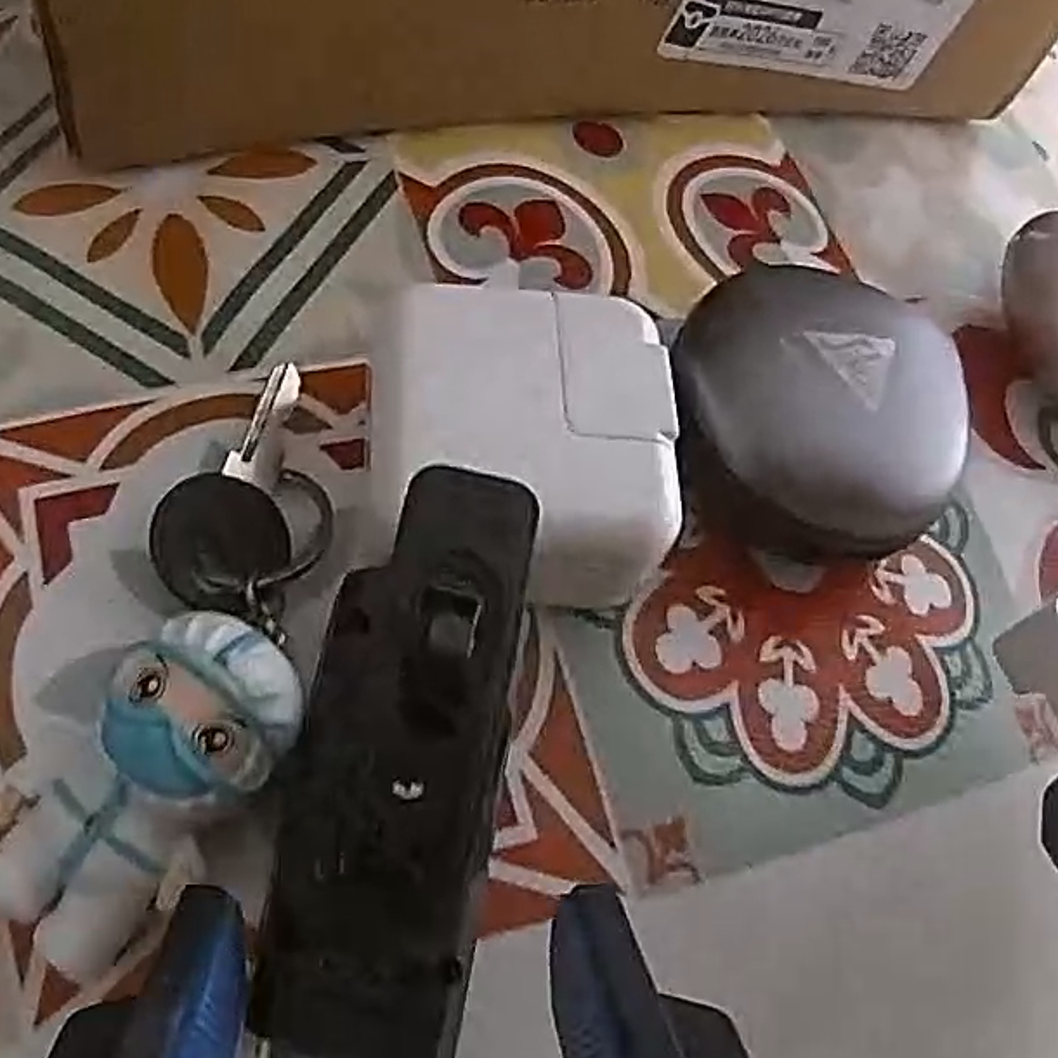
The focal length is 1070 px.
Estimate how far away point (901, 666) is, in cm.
17.0
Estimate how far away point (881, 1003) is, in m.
0.149
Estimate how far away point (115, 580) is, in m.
0.161
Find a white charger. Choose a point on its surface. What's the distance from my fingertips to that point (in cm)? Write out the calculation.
Where the fingertips would meet: pixel (394, 925), depth: about 13.1 cm
White charger: pixel (538, 387), depth: about 14.7 cm
Forward = object depth - fingertip depth = 14.7 - 13.1 = 1.6 cm
Right of the fingertips: about 2.0 cm
Down from the fingertips: about -7.1 cm
Straight-line distance = sqrt(forward^2 + right^2 + down^2) = sqrt(1.6^2 + 2.0^2 + (-7.1)^2) = 7.5 cm
